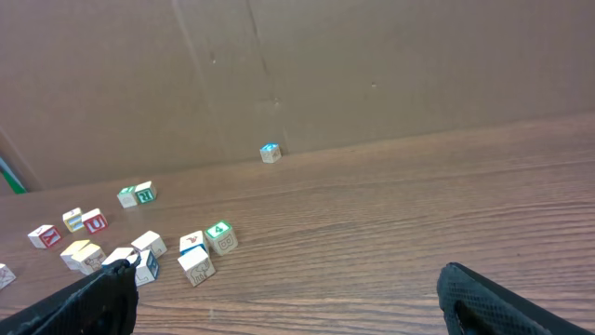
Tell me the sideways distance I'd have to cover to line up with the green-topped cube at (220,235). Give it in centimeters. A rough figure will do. left 10
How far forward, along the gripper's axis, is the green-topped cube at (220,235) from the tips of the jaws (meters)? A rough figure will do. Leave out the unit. 0.24
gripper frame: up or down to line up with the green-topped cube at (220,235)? down
